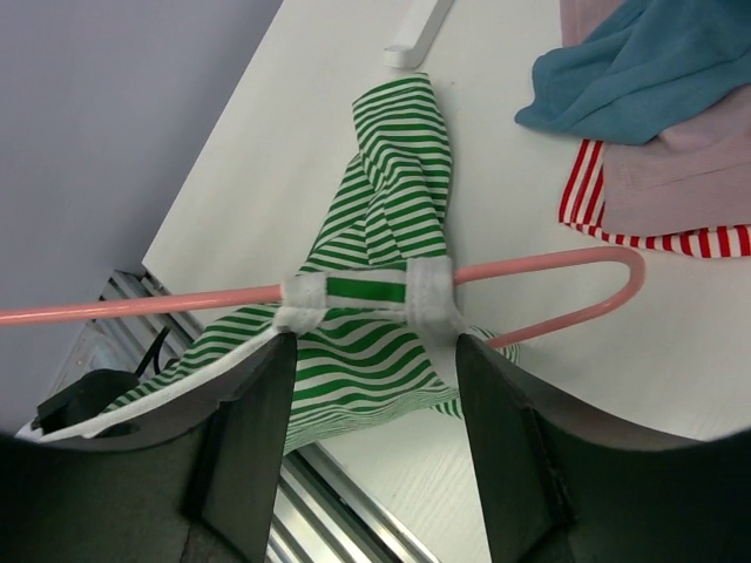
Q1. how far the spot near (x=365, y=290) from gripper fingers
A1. 2.5 cm.

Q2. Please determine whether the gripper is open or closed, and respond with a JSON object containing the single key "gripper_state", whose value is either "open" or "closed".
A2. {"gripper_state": "open"}

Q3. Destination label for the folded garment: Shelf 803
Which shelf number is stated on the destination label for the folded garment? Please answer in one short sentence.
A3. The label states shelf number 803.

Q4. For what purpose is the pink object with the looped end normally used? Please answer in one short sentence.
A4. It is normally used for hanging up clothes.

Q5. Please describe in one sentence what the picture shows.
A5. The picture shows a dark two-fingered gripper above a white surface, with a striped green and white garment on a pink hanger in front of it and other fabric items lying to the right.

